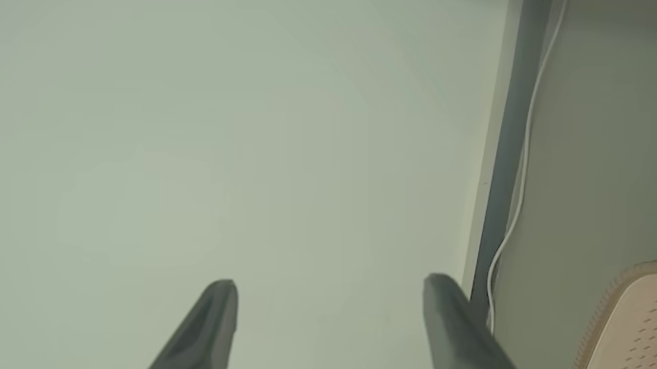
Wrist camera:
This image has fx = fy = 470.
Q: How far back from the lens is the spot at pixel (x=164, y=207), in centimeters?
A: 67.8 centimeters
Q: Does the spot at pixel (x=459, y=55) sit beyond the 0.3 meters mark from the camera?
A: Yes
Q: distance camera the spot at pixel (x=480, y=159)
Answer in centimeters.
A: 79.0 centimeters
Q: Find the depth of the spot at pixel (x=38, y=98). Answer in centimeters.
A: 59.5 centimeters
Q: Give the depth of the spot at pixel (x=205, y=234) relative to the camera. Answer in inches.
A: 27.8 inches
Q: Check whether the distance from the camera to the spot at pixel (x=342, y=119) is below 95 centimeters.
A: Yes
